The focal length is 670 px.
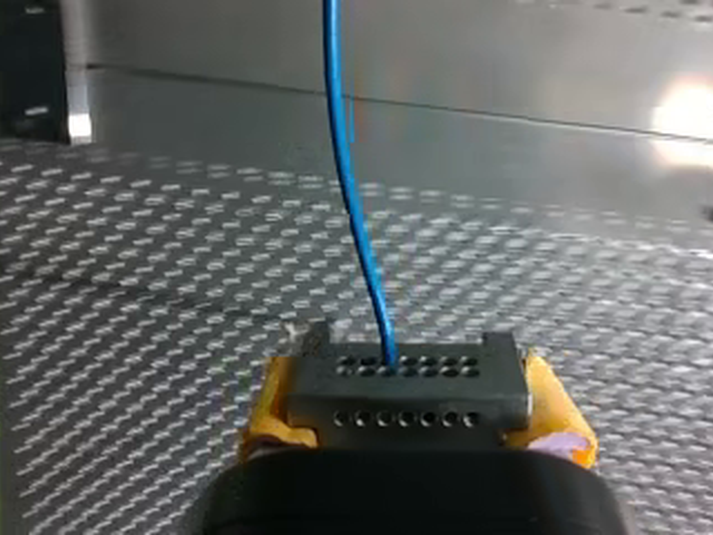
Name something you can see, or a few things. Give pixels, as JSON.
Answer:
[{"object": "connector", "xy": [408, 391]}]

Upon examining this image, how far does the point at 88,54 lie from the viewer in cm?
43.5

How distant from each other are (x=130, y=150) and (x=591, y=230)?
30.6 centimetres

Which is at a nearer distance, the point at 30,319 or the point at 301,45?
the point at 301,45

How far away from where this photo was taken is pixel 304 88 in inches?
16.77

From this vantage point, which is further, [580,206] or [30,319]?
[30,319]

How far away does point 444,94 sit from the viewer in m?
0.418

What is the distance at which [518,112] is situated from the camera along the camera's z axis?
41.7 centimetres

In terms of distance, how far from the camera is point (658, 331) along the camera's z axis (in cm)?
44.8

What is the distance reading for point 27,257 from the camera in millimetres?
482

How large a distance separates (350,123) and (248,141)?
0.222 ft

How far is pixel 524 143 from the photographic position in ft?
1.383

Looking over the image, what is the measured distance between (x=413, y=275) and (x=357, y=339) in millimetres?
62

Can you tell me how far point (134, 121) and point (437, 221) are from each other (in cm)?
20.6

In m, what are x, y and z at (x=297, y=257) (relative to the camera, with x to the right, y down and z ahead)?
(-0.040, -0.007, 0.460)

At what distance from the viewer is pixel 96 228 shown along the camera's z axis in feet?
1.541

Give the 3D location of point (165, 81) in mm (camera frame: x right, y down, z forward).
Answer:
(-119, -117, 435)

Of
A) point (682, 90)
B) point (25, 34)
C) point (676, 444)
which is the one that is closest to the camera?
point (682, 90)
